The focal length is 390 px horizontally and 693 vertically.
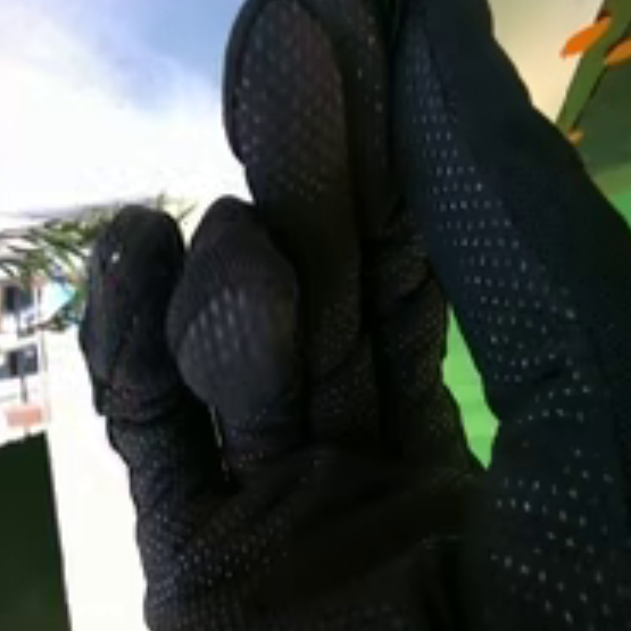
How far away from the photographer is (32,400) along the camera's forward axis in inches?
156.60

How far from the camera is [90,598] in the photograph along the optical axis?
3.209 m

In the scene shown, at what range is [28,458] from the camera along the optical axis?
2.189ft

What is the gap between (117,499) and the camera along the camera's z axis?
10.354ft

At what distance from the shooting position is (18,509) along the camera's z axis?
0.640 metres

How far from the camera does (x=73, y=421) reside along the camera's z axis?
3273 mm

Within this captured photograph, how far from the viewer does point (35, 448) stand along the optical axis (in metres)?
0.680

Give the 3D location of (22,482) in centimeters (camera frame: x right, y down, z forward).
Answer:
(-52.2, 16.7, 65.2)

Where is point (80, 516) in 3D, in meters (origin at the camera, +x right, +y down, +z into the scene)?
(-2.064, 0.992, 3.242)

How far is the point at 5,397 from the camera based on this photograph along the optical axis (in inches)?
160.42

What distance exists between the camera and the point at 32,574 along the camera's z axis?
648 mm
